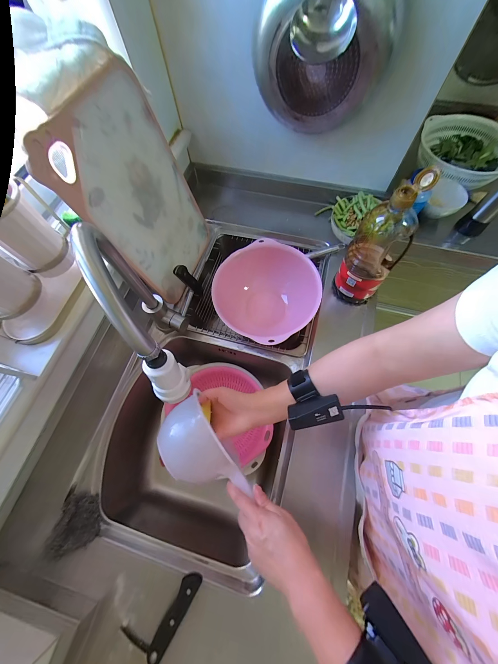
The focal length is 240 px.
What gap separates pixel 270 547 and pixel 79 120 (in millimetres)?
624

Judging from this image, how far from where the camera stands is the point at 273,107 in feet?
1.645

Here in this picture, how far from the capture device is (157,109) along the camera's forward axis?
624 mm

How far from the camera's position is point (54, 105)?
31.7cm

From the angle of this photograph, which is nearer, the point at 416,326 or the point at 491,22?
the point at 416,326

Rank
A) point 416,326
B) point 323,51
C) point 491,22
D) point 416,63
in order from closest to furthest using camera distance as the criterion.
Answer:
1. point 416,326
2. point 323,51
3. point 416,63
4. point 491,22

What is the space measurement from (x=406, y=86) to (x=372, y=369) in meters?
0.527

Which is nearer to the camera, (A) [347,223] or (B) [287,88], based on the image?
(B) [287,88]

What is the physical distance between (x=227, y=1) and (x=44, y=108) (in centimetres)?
38.8

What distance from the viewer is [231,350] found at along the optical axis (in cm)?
59.5

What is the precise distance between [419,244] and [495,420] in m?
0.599

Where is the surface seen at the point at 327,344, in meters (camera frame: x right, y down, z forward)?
(0.225, 0.035, 0.693)

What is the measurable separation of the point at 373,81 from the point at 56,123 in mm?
502

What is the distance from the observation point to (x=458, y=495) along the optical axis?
0.192 m

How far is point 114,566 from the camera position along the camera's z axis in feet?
1.396

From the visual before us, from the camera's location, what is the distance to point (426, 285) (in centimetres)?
81.4

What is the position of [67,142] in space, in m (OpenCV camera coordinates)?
(-0.251, -0.262, 0.336)

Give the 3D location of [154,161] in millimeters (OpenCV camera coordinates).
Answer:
(-180, -326, 463)

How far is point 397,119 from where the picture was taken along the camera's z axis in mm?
515

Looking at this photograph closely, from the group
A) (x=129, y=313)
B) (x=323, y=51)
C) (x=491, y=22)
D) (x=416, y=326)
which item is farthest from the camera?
(x=491, y=22)

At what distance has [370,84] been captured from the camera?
42.1 cm

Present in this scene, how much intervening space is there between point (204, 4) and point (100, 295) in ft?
2.143

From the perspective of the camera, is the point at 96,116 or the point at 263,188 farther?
the point at 263,188
